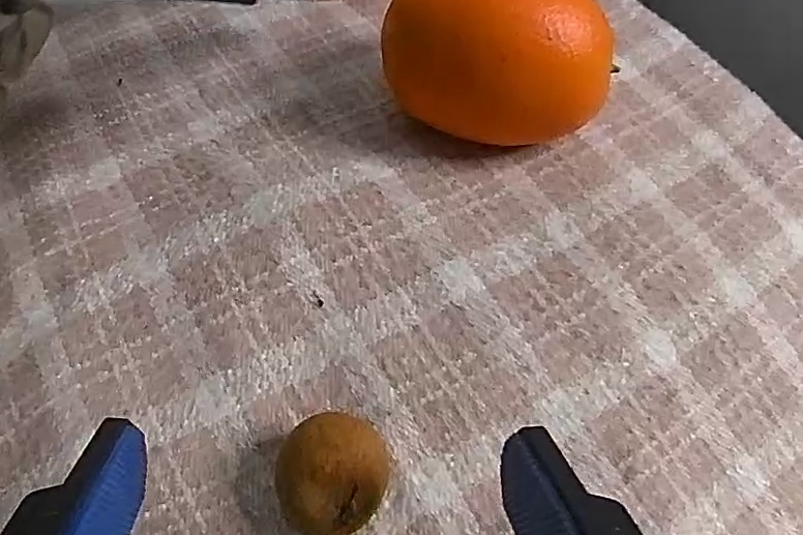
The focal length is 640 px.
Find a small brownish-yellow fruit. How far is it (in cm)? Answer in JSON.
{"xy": [333, 468], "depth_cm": 13.7}
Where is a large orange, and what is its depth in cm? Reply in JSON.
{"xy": [495, 43], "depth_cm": 17.0}
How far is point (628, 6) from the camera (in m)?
0.244
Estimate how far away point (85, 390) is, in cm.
17.1
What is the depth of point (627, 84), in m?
0.220
